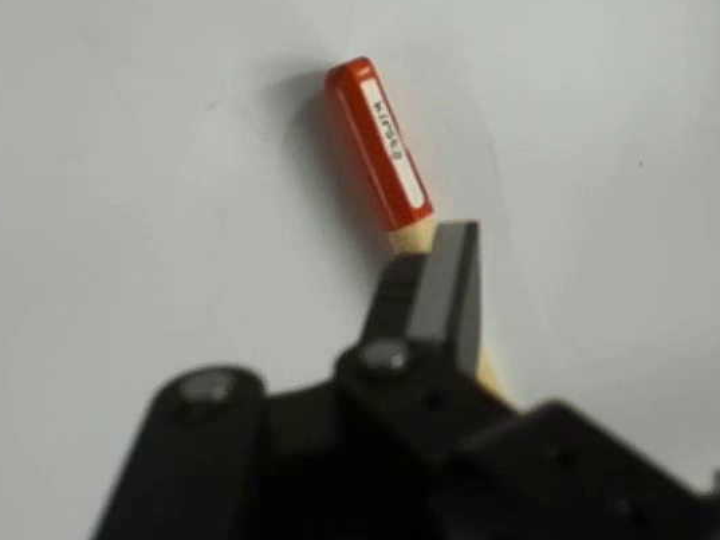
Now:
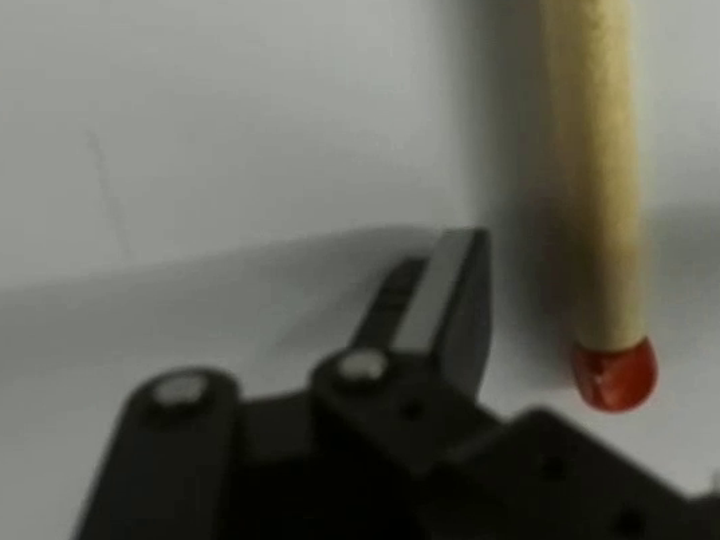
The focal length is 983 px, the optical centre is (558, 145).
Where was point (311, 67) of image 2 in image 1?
[309, 350]
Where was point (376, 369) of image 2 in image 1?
on the gripper
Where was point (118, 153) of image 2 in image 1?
hidden
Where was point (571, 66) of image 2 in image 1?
hidden
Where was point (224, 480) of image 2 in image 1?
on the gripper
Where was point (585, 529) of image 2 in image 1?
on the gripper
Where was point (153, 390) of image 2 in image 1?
on the gripper
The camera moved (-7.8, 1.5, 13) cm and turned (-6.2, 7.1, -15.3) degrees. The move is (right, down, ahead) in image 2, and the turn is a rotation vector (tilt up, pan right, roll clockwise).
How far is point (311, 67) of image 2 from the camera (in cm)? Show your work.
In image 1: (309, 350)
Lens distortion: small
With the camera's turn undone = (309, 350) rotated by (6.2, -7.1, 15.3) degrees = (147, 157)
Parallax in x = 147 - 311 = -164 px
Pixels from centre = 147 - 558 = -411 px
Depth = (focal length * move right - pixels from centre * move ahead) / parallax = (983 * (-7.8) - (-411) * 13) / (-164) = (-7667.4 - (-5343)) / (-164) = -2324.4 / (-164) = 14.2 cm
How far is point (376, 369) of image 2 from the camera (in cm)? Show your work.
In image 1: it moves with the camera, so can't triangulate
Estimated depth ≈ 11.1 cm
